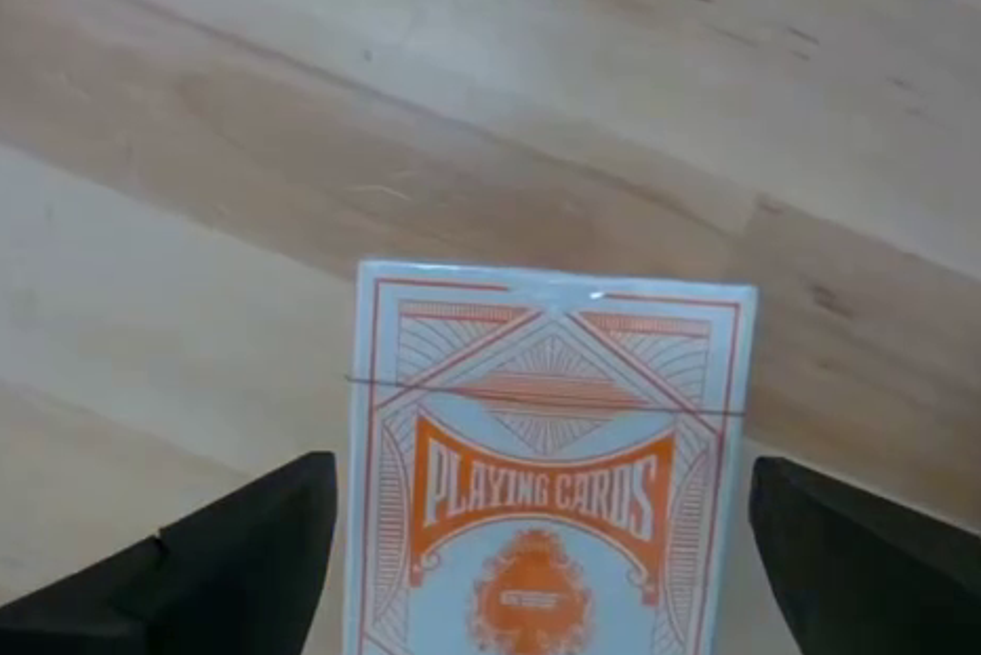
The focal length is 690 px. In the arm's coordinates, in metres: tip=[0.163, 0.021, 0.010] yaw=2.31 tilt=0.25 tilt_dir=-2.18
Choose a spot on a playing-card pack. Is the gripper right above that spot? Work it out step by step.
Playing-card pack: at (544, 405)
Going straight down, the gripper lands at: (549, 478)
Offset right in the picture ≈ -0.001 m
Offset up in the picture ≈ 0.012 m
Picture right, in the arm's axes = (cos(yaw), sin(yaw)) = (cos(2.31), sin(2.31)) = (-0.674, 0.739)
Picture up, in the arm's axes = (-sin(yaw), cos(yaw)) = (-0.739, -0.674)
Move = offset right × picture right + offset up × picture up = -0.001 × (-0.674, 0.739) + 0.012 × (-0.739, -0.674) = (-0.008, -0.009) m
New position = tip + move = (0.163, 0.021) + (-0.008, -0.009) = (0.155, 0.012) m
Length of the move = √((-0.008)² + (-0.009)²) = 0.012 m
Lined up (within 0.02 m)? 0.012 < 0.02, so yes
